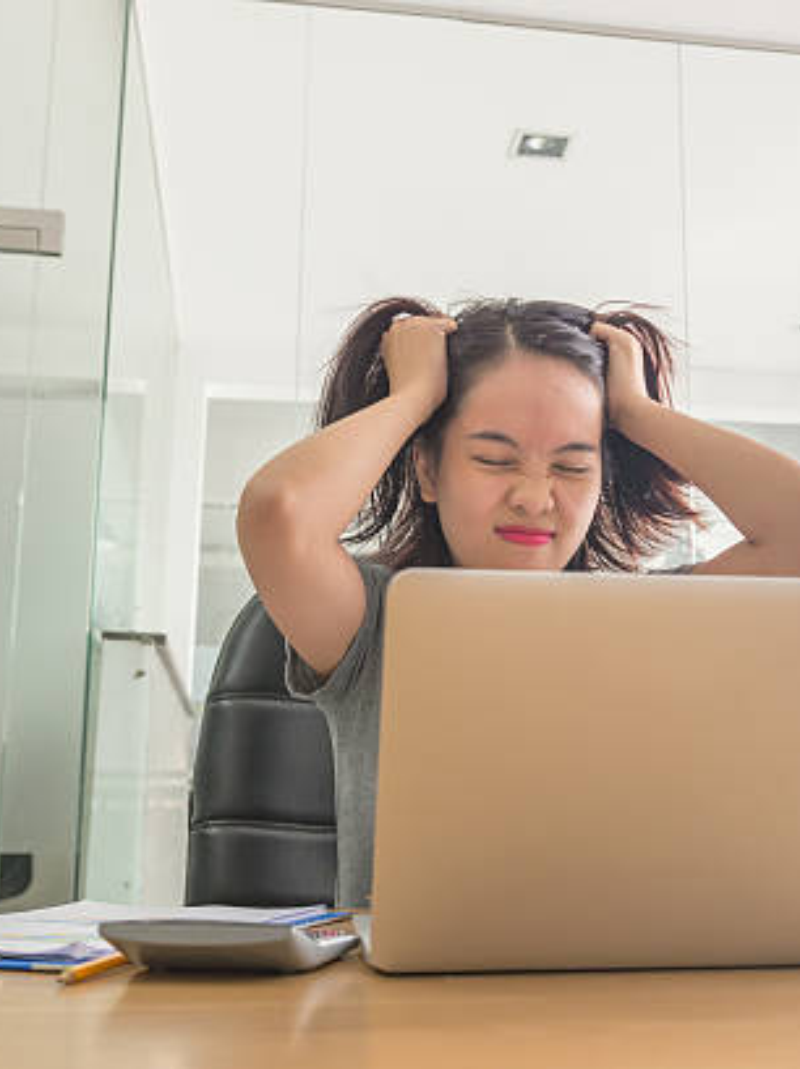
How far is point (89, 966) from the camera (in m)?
0.606
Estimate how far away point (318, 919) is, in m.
0.785
